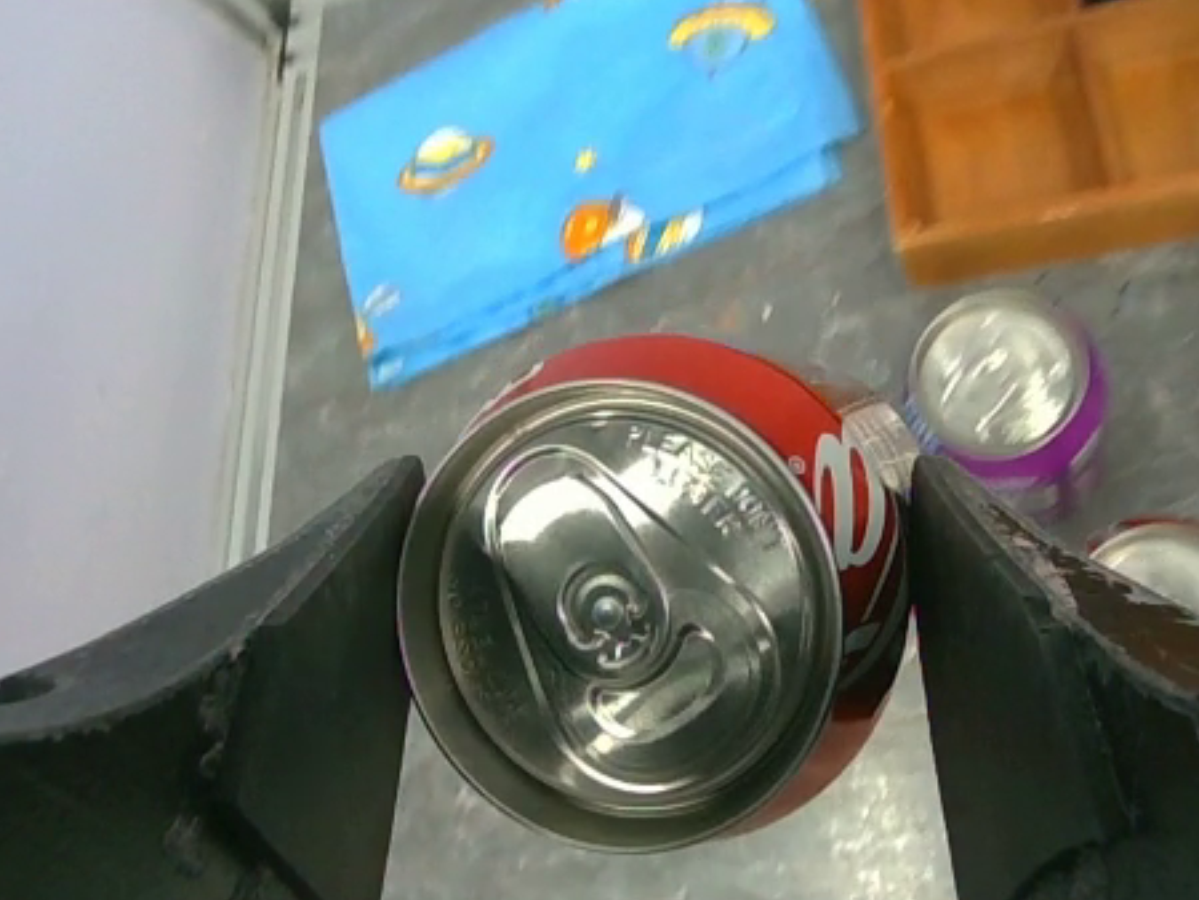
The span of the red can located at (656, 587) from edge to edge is 6.0 centimeters.
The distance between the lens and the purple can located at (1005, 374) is 32.9 centimeters.
